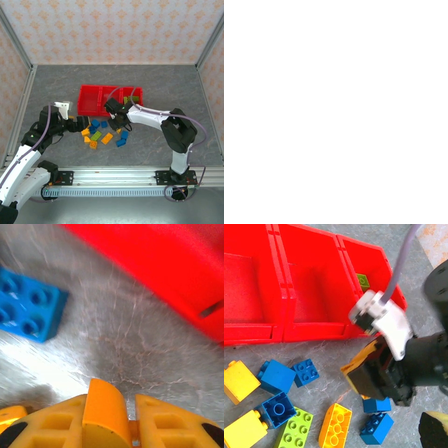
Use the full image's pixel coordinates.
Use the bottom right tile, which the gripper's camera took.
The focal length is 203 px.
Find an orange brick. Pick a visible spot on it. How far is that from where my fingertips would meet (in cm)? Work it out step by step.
Where the fingertips would meet: at (319, 422), depth ~ 9.4 cm
Orange brick: at (335, 421), depth ~ 28.5 cm
Ahead = object depth - fingertip depth = 28.5 - 9.4 = 19.1 cm
Right of the fingertips ~ 2.6 cm
Down from the fingertips ~ 7.0 cm
Total distance = sqrt(ahead**2 + right**2 + down**2) = sqrt(19.1**2 + 2.6**2 + 7.0**2) = 20.5 cm
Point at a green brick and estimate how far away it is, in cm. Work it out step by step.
Pixel: (293, 434)
Opposite edges: (280, 431), (306, 439)
Size in the image = sqrt((306 - 280)**2 + (439 - 431)**2) = 27 px
True size ~ 3.5 cm
Depth = focal length * true size / size in the image = 203 * 3.5 / 27 = 26.3 cm
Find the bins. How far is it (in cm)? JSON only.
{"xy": [282, 329], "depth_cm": 27.1}
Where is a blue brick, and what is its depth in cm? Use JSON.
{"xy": [276, 376], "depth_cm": 25.7}
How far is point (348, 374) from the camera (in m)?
0.265
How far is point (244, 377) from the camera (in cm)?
23.7
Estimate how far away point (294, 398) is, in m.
0.290
